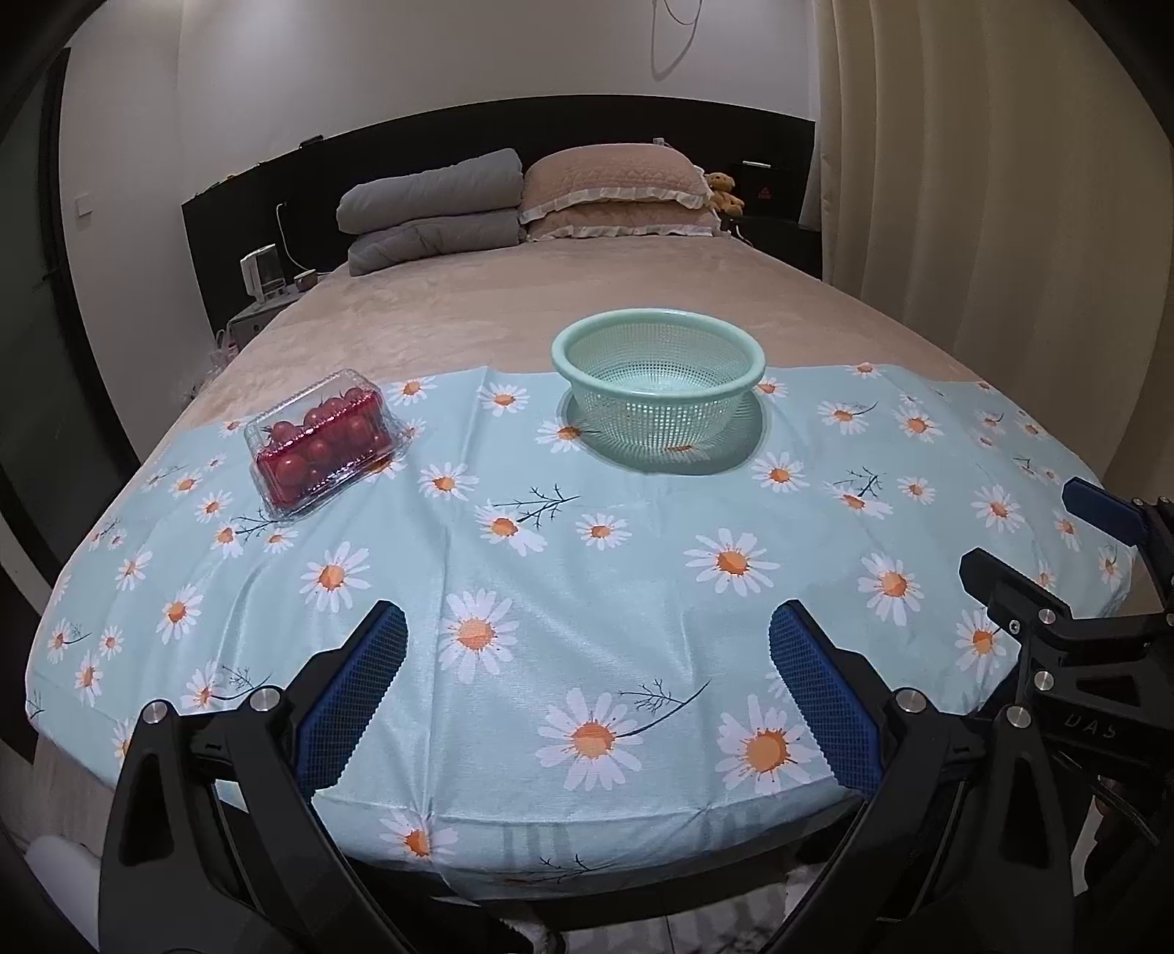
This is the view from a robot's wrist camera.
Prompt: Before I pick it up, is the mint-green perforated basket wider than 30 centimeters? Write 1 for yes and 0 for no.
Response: 0

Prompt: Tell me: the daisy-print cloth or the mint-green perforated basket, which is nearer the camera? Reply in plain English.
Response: The daisy-print cloth, by the look of it.

